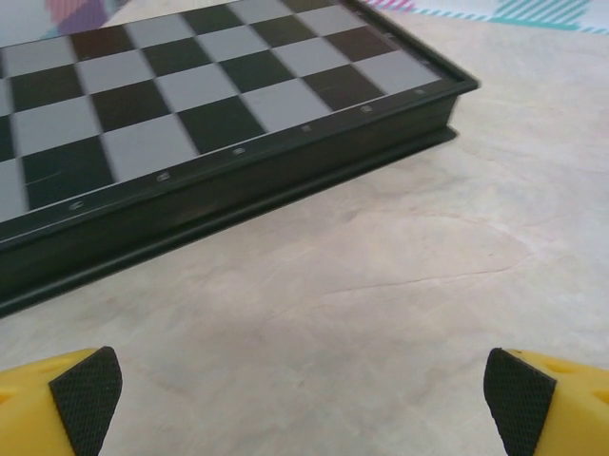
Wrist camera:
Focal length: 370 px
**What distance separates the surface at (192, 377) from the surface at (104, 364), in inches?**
3.3

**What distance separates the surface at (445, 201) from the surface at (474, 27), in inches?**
9.8

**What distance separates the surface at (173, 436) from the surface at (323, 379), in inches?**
2.6

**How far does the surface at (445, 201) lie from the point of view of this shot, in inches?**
9.0

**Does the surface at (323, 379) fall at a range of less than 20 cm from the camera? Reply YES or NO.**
YES

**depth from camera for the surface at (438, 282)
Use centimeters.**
19.5

